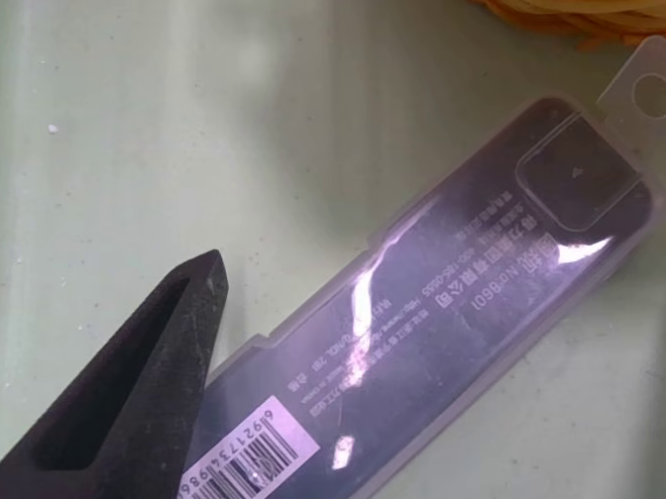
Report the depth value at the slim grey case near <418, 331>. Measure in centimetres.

11.7 cm.

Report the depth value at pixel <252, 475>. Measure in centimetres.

11.5 cm.

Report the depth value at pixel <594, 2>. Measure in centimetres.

10.0 cm.

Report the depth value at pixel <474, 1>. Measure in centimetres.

14.7 cm.

